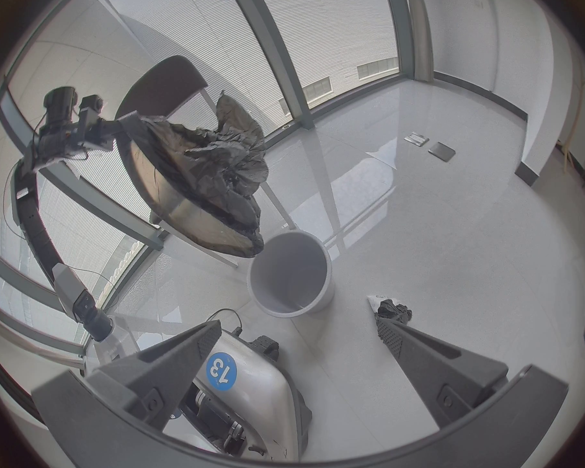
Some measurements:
(1) Say which is more distant from the camera: point (374, 101) or point (372, 338).
Solution: Point (374, 101).
(2) Which one is more distant from the lens: point (255, 380) or point (260, 110)?
Solution: Point (260, 110).
(3) need distance point (372, 338) to point (243, 334)
(Unit: mm)
Solution: About 494 millimeters.
